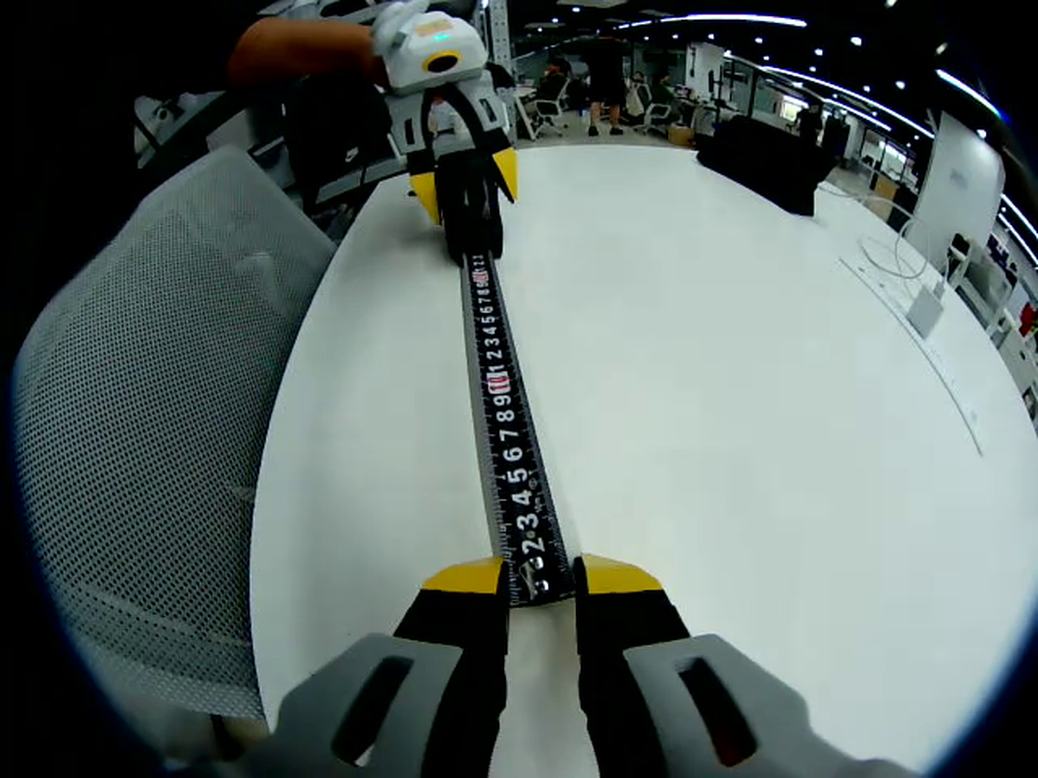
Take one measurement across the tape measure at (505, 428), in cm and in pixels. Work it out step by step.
True size: about 2.6 cm
Edge pixels: (478, 436), (533, 422)
Size in the image = sqrt((533 - 478)^2 + (436 - 422)^2) = 57 px
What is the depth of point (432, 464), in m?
0.157
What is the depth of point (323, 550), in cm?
13.1
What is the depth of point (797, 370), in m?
0.175
